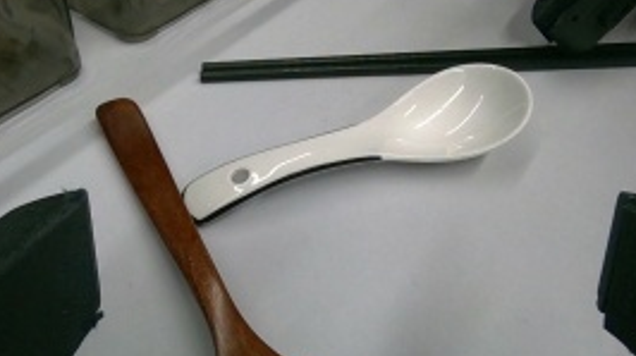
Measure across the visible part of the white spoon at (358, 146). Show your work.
Real size ≈ 13.4 cm
Endpoints: (185, 204), (530, 90)
Size in pixels = √((530 − 185)² + (204 − 90)²) = 363 px
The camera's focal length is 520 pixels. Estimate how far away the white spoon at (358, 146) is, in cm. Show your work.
Distance = focal length × real size / size in pixels = 520 × 13.4 / 363 = 19.2 cm
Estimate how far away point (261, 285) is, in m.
0.157
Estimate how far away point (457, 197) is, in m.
0.189
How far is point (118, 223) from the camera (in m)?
0.167
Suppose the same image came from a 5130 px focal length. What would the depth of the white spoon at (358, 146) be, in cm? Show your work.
Distance = focal length × real size / size in pixels = 5130 × 13.4 / 363 = 189.4 cm
